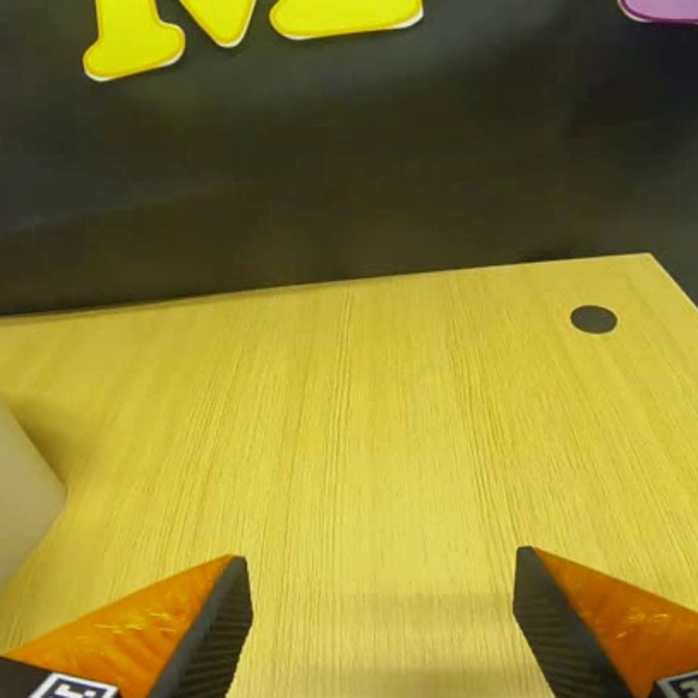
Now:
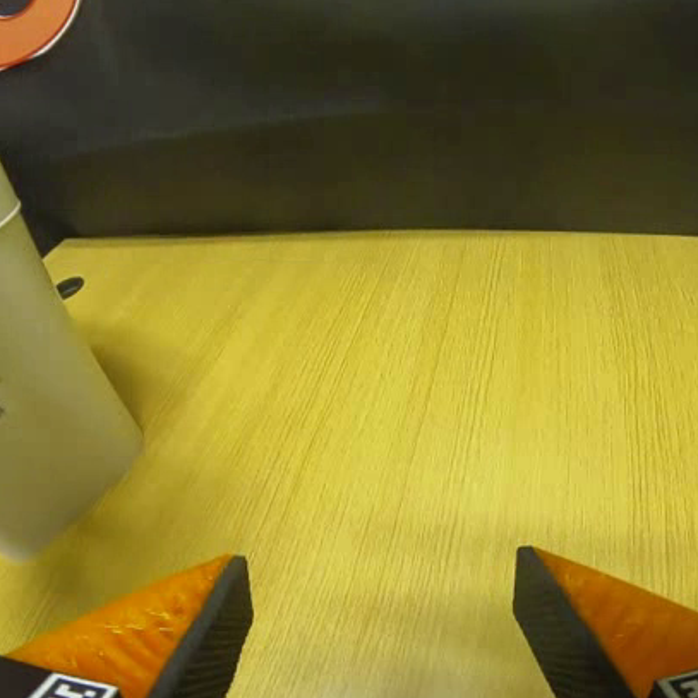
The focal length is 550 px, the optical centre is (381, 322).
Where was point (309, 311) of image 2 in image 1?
[189, 367]
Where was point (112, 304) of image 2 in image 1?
[17, 376]
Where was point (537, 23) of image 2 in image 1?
[359, 100]
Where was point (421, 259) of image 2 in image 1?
[279, 312]
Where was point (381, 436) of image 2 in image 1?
[264, 464]
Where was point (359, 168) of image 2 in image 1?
[218, 238]
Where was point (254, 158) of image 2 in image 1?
[126, 235]
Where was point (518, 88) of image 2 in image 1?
[347, 157]
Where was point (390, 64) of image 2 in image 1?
[236, 146]
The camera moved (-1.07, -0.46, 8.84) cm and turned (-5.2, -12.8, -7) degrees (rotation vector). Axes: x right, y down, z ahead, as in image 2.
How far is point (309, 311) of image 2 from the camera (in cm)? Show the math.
Same point in image 1: (189, 367)
Lens distortion: too large to triangulate
Estimated depth ~ 54.4 cm
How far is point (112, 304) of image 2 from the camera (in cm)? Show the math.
Same point in image 1: (17, 376)
Lens distortion: too large to triangulate
Estimated depth ~ 61.4 cm
